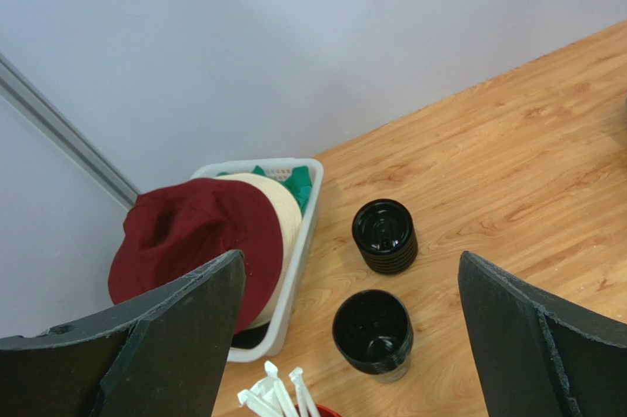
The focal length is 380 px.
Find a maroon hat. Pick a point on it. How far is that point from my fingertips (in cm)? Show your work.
Where the fingertips would meet: at (350, 263), depth ~ 14.9 cm
Maroon hat: at (202, 218), depth ~ 46.0 cm
Forward = object depth - fingertip depth = 46.0 - 14.9 = 31.1 cm
Right of the fingertips ~ -18.1 cm
Down from the fingertips ~ -1.5 cm
Total distance = sqrt(forward**2 + right**2 + down**2) = sqrt(31.1**2 + (-18.1)**2 + (-1.5)**2) = 36.0 cm
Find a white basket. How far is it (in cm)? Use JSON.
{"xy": [277, 166], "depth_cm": 68.1}
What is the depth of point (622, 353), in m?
0.059
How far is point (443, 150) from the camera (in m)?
0.750
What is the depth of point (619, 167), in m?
0.632
